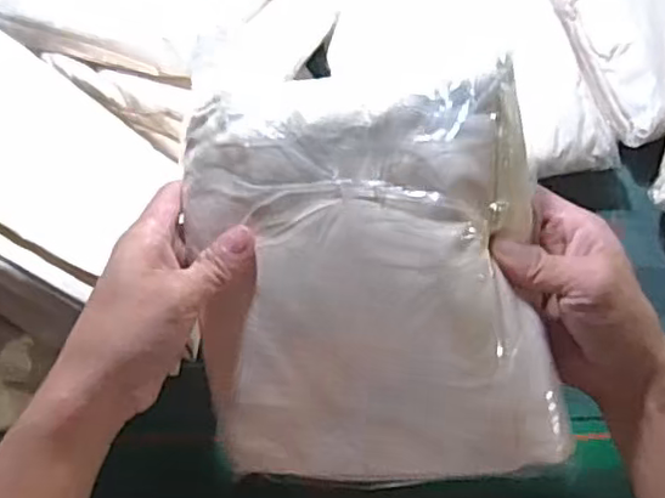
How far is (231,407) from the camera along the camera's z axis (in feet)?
1.400

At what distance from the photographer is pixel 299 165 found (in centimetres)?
39.2

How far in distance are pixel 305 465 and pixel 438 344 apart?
108 mm

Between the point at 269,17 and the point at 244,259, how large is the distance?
35.2 cm

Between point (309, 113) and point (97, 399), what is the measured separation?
17.9 cm

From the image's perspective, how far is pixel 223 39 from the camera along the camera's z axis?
0.622m

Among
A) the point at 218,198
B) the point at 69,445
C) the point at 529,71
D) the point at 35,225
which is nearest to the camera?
the point at 69,445

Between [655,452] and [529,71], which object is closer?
[655,452]

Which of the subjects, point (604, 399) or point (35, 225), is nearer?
point (604, 399)

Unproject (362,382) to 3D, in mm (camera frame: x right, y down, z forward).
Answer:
(17, 74, 410)

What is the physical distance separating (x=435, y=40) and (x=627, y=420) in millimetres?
414

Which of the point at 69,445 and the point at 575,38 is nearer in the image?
the point at 69,445

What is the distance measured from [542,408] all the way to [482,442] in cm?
3.9

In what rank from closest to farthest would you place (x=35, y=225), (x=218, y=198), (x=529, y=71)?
(x=218, y=198), (x=35, y=225), (x=529, y=71)

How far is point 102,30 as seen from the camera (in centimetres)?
61.5

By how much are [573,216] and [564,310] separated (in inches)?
2.23

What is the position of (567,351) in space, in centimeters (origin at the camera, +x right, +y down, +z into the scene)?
(13.3, 5.8, 41.2)

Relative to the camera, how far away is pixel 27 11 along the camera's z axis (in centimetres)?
62.0

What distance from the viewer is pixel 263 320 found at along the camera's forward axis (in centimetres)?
41.1

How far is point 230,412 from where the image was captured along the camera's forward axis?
428 millimetres

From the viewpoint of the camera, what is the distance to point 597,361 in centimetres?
39.8

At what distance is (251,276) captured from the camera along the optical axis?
41.1 cm

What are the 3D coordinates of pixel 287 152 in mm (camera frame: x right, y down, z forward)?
(-23, -51, 392)
